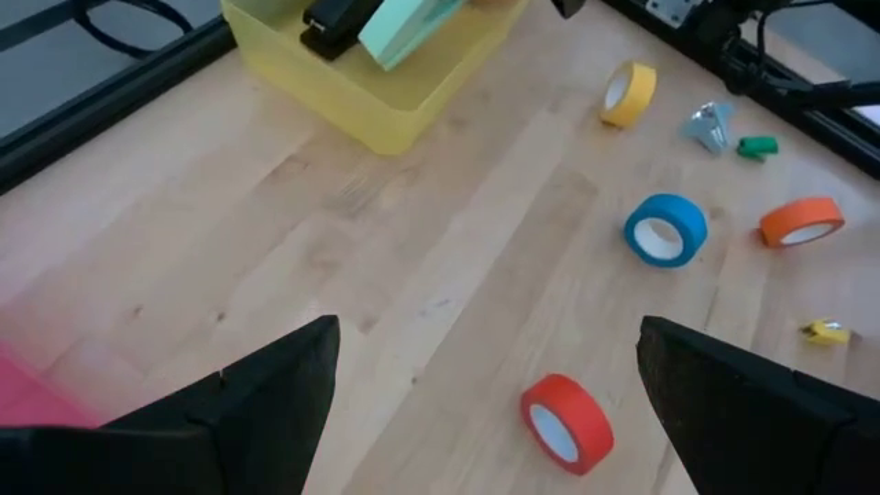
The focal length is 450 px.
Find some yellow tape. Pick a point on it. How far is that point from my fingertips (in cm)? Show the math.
Where the fingertips would meet: pixel (484, 330), depth ≈ 11.0 cm
Yellow tape: pixel (631, 94), depth ≈ 44.0 cm
Ahead = object depth - fingertip depth = 44.0 - 11.0 = 33.0 cm
Right of the fingertips ≈ 17.7 cm
Down from the fingertips ≈ -17.6 cm
Straight-line distance = sqrt(ahead^2 + right^2 + down^2) = sqrt(33.0^2 + 17.7^2 + (-17.6)^2) = 41.4 cm
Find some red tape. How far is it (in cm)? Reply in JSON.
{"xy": [567, 422], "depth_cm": 26.8}
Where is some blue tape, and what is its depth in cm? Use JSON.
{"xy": [667, 228], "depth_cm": 38.4}
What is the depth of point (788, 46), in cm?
63.1
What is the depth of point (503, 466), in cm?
30.0
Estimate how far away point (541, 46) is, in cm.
50.6
